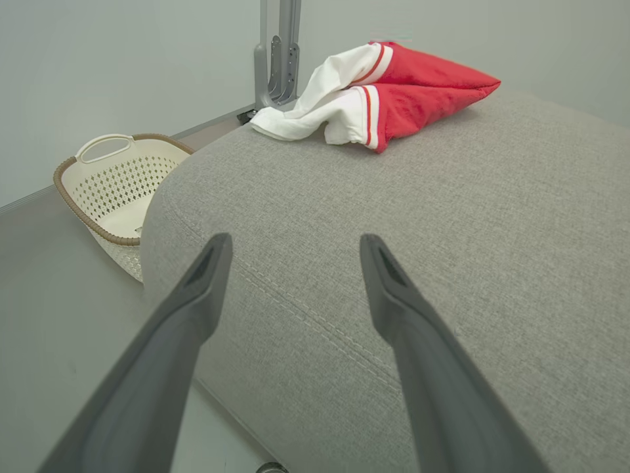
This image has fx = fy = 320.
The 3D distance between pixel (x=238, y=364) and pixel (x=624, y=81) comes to 84 centimeters.
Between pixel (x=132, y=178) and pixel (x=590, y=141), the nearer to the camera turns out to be pixel (x=590, y=141).
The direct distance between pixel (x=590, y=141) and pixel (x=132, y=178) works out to 78 centimeters.
